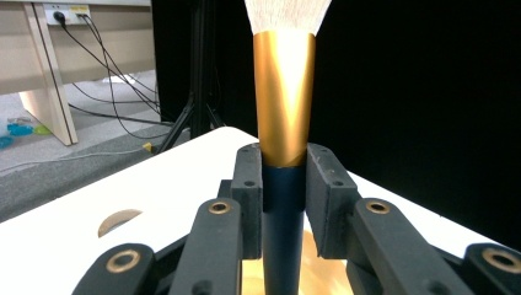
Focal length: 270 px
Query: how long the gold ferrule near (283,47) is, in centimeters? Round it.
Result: 4 cm
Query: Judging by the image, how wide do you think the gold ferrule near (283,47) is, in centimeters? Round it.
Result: 2 cm
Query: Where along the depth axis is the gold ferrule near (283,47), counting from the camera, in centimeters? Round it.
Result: 8 cm
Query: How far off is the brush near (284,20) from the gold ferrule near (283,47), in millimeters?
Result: 8 mm
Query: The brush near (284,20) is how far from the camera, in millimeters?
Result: 79 mm
